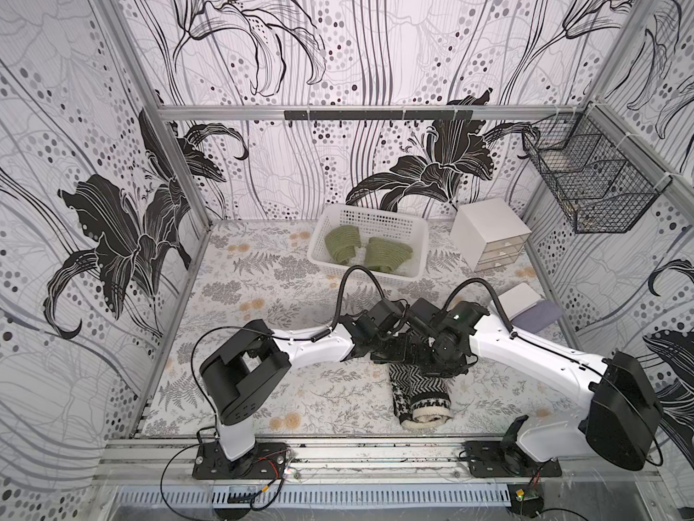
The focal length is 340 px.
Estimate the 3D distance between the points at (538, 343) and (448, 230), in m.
0.73
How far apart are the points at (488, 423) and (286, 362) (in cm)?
58.8
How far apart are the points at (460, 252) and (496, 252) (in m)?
0.12
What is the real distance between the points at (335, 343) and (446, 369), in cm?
24.8
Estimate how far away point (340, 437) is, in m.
0.79
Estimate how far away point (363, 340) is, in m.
0.64
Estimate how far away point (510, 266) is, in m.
1.11
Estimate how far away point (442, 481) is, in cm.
72.9
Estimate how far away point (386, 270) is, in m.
1.03
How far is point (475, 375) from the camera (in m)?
0.88
